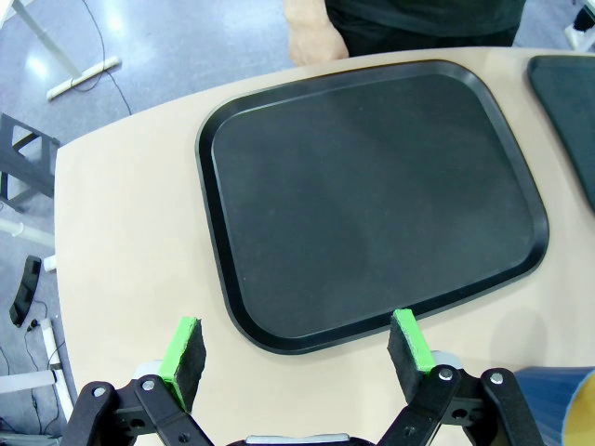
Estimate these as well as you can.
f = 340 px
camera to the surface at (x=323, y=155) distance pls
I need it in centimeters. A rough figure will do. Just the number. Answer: 33
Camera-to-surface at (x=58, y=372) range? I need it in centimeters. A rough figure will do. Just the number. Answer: 106
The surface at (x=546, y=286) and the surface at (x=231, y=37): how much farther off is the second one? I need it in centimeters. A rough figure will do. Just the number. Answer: 115
